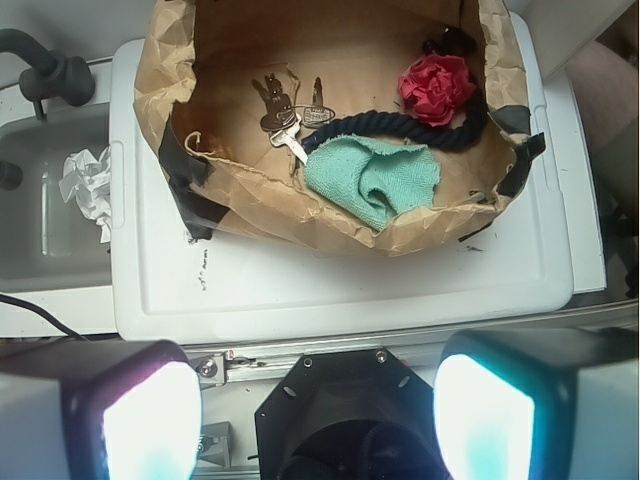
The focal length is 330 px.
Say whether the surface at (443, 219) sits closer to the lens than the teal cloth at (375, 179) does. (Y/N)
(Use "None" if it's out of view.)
Y
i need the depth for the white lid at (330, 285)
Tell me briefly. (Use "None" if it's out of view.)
The white lid at (330, 285) lies at roughly 28.4 cm from the camera.
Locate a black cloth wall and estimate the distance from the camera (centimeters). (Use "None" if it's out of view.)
None
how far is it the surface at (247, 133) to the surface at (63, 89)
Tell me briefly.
The surface at (247, 133) and the surface at (63, 89) are 18.4 cm apart.
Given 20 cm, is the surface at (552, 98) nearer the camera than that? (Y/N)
N
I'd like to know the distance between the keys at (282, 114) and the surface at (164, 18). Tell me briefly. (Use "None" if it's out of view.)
The distance from the keys at (282, 114) to the surface at (164, 18) is 12.5 cm.
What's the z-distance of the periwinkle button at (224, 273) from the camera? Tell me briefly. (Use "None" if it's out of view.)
None
